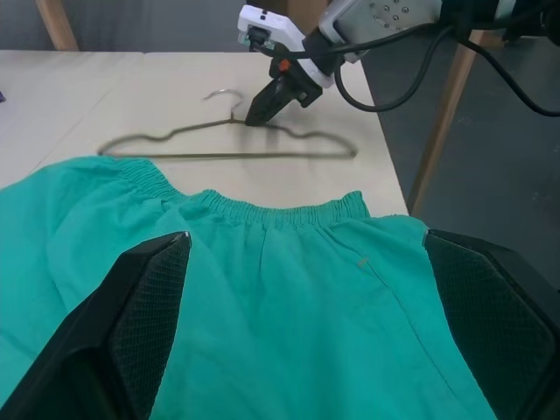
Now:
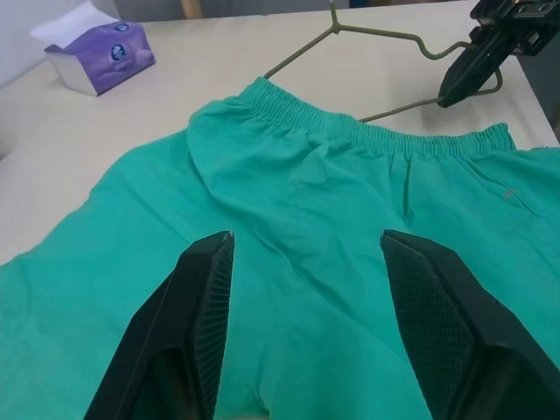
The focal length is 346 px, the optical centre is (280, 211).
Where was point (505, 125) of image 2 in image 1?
[359, 193]
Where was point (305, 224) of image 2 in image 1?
hidden
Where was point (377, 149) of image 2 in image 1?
[236, 218]
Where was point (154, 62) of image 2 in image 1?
[4, 99]
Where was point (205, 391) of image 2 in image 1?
on the gripper
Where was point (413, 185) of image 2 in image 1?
[268, 258]
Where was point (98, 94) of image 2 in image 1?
out of view
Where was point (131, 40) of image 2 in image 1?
out of view
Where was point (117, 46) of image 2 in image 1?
out of view
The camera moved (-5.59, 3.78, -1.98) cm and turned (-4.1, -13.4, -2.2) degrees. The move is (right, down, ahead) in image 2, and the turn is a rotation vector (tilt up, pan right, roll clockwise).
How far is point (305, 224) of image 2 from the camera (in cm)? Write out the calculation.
Match in image 1: hidden, so can't triangulate
Depth ~ 25.4 cm
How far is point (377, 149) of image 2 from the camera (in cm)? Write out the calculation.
Match in image 1: (236, 218)
Lens distortion: small
With the camera's turn undone = (236, 218) rotated by (4.1, 13.4, 2.2) degrees = (318, 193)
Disparity in x = 318 - 377 = -59 px
Pixels from centre = 318 - 280 = 38 px
Depth = (focal length * move right - pixels from centre * move ahead) / disparity = (346 * (-5.59) - 38 * (-1.98)) / (-59) = (-1934.14 - (-75.24)) / (-59) = -1858.9 / (-59) = 31.5 cm
